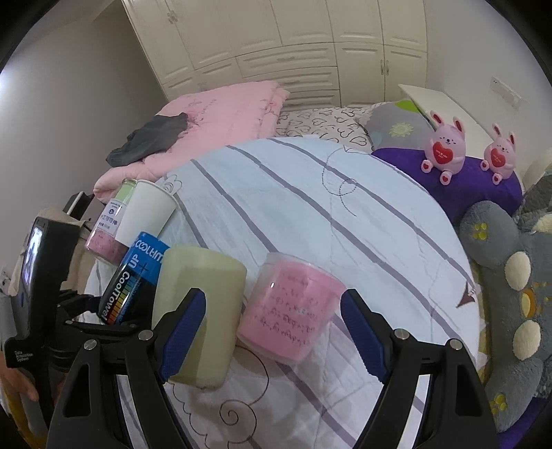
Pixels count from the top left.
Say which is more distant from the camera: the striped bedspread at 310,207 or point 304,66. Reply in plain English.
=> The more distant is point 304,66.
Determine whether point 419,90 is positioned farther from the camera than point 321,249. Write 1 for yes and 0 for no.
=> 1
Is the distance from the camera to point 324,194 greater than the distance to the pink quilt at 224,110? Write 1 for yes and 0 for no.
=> 0
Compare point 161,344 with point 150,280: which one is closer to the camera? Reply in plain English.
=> It looks like point 161,344 is nearer.
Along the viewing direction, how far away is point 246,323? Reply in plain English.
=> I'd estimate 5.4 inches.
